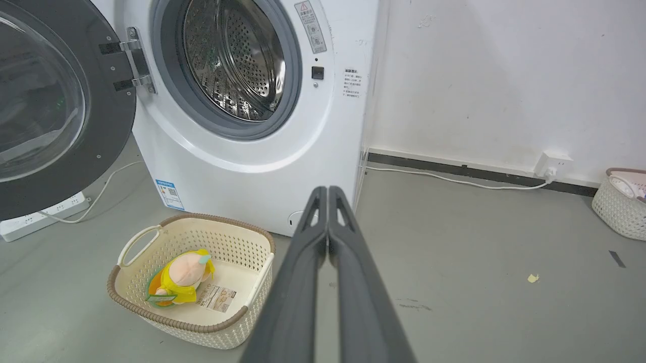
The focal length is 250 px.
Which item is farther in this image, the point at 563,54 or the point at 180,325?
the point at 563,54

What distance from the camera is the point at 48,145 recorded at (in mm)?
463

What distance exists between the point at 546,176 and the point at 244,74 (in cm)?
117.1

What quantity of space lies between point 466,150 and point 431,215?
1.085 ft

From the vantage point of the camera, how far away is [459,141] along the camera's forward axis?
3.153 ft

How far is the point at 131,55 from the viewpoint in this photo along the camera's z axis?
0.523 m

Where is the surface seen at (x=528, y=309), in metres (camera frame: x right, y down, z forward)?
(0.500, 0.318, 0.578)

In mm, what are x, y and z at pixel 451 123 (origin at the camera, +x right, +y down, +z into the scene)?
(489, -210, 929)

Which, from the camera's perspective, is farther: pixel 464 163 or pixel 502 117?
pixel 464 163

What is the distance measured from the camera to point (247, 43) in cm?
81.2

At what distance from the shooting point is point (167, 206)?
2.634 ft

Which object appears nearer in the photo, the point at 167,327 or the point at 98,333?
the point at 167,327

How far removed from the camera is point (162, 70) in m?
0.541

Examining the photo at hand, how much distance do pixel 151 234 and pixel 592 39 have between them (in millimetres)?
1440

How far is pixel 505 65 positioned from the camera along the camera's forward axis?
2.565ft

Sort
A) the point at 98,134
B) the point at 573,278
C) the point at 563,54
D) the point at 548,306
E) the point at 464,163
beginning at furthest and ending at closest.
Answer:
the point at 464,163, the point at 563,54, the point at 573,278, the point at 548,306, the point at 98,134

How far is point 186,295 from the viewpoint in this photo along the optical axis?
20.09 inches

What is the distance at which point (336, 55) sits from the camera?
1.343 ft

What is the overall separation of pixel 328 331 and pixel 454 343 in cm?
27.5

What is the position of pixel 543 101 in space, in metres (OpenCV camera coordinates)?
(0.746, -0.261, 0.808)

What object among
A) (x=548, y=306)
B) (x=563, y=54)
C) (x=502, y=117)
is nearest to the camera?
(x=548, y=306)

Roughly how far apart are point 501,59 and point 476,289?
70.7 cm

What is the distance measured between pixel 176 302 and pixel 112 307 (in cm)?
19.7
